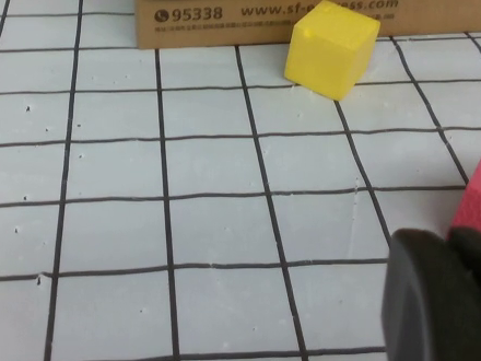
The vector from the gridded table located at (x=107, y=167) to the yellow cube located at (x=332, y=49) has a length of 13.4 cm.
